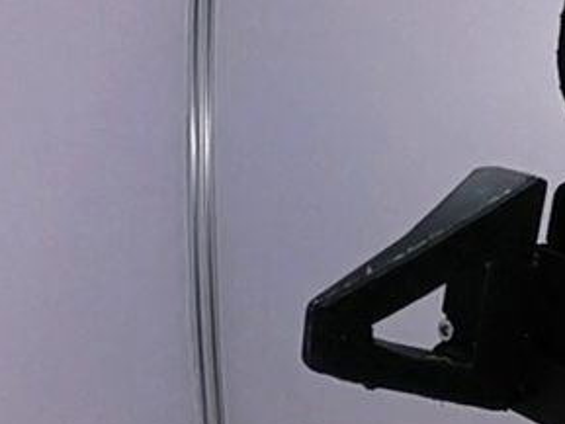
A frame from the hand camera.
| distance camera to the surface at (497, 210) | 0.164 m |
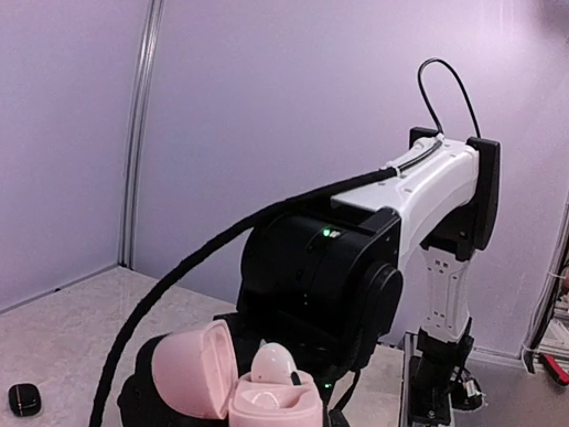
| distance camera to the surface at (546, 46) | 0.633 m |
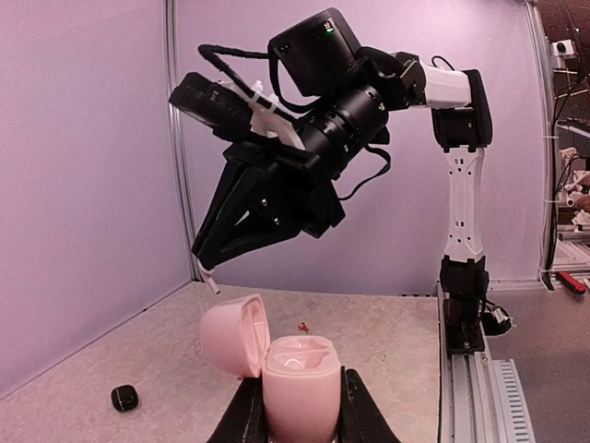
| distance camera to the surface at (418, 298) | 0.711 m |
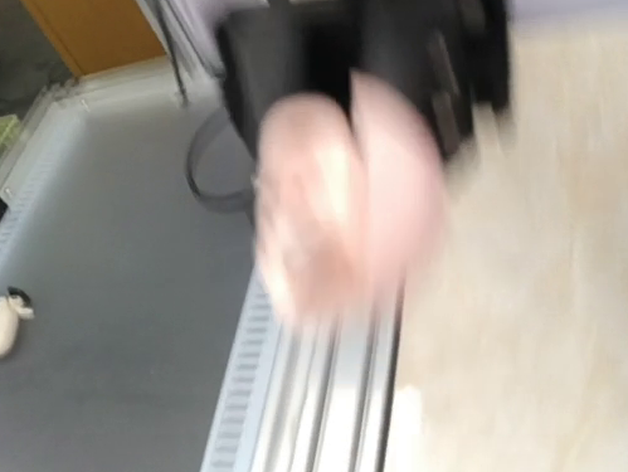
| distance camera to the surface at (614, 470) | 0.347 m |
